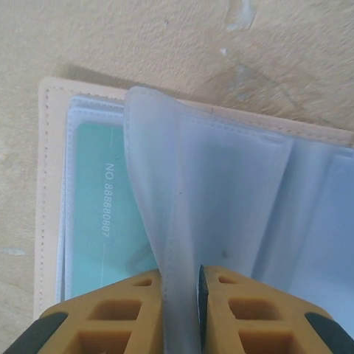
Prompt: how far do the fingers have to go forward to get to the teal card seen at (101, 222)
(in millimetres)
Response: 15 millimetres

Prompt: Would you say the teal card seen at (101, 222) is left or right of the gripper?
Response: left

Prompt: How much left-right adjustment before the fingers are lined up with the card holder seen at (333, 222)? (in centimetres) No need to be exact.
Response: 4 centimetres to the right

